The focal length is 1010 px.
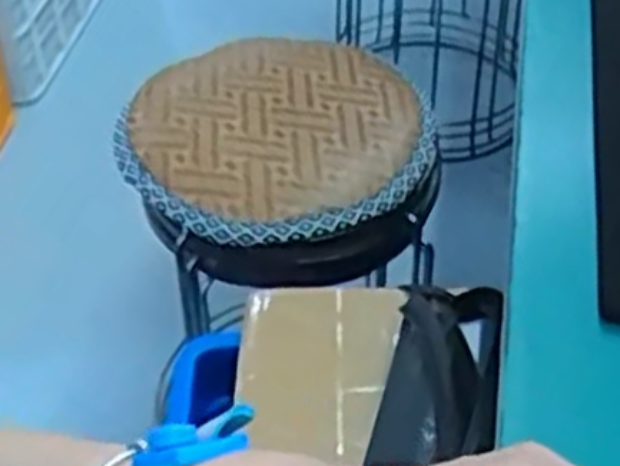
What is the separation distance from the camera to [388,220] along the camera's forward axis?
921 mm

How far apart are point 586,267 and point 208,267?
469mm

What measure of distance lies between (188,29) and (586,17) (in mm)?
1495

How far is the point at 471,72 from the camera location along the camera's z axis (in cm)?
170.4

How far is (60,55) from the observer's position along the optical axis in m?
1.79

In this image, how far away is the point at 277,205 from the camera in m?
0.89

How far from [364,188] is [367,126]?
2.94 inches

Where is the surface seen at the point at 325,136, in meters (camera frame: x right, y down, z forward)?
(0.016, -0.088, 0.946)

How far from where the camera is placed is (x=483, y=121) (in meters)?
1.63

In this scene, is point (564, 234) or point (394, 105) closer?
point (564, 234)

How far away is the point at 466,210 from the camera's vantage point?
5.574ft

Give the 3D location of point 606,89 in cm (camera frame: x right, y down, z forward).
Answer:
(18.6, -9.1, 61.9)

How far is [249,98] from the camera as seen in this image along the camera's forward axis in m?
0.98

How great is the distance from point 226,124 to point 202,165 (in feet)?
0.17

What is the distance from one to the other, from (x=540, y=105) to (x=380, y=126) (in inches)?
12.71

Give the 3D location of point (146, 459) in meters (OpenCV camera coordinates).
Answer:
(-0.055, 0.078, 0.360)

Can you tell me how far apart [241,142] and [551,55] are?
0.35 meters

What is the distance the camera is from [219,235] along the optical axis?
2.941 ft

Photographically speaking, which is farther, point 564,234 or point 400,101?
point 400,101

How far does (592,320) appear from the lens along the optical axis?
50.4cm
